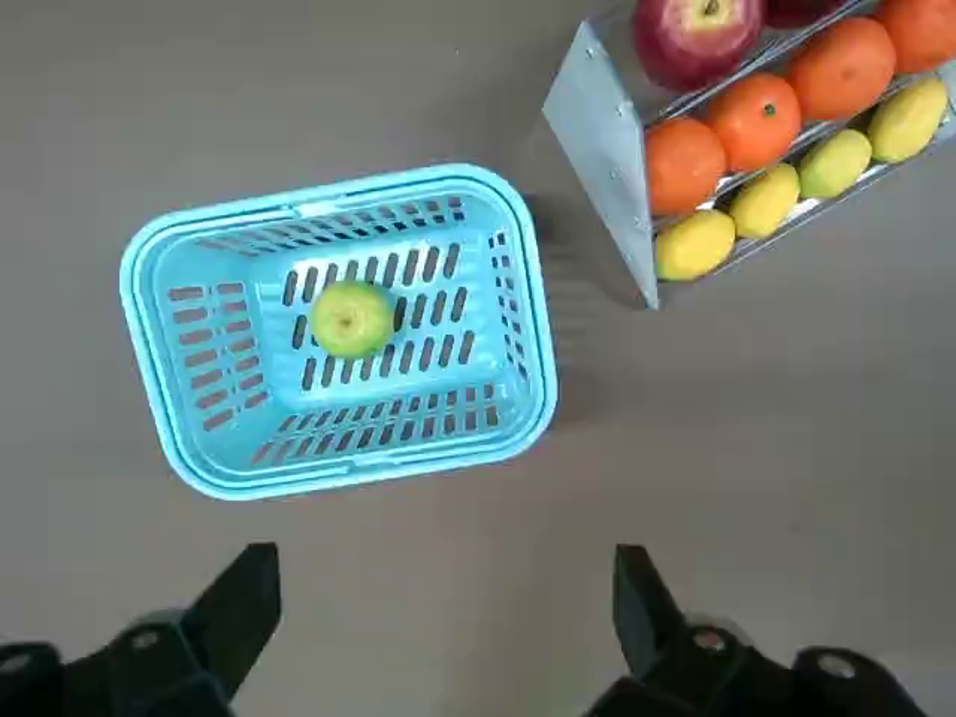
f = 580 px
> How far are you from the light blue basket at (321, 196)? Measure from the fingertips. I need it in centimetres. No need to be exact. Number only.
35
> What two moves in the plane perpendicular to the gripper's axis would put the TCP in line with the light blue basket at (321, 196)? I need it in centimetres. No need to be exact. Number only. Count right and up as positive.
(-12, 14)
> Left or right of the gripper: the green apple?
left
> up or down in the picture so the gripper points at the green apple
up
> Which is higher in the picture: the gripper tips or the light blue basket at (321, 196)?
the light blue basket at (321, 196)
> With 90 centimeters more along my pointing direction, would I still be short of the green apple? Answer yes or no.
no
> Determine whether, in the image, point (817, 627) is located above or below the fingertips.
below
